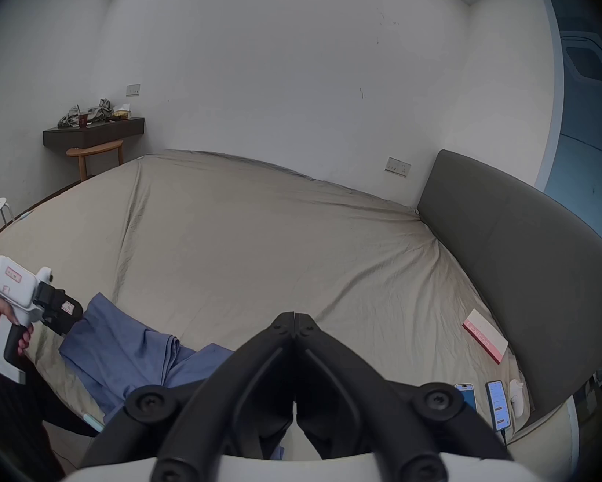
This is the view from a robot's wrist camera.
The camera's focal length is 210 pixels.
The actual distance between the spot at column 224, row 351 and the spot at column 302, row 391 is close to 326 mm.
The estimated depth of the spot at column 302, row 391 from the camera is 85 mm.
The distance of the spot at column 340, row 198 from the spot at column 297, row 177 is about 339 mm.
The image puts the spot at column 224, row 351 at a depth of 344 mm.
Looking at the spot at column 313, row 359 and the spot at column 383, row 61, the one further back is the spot at column 383, row 61.
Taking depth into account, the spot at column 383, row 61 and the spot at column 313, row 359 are 1564 mm apart.
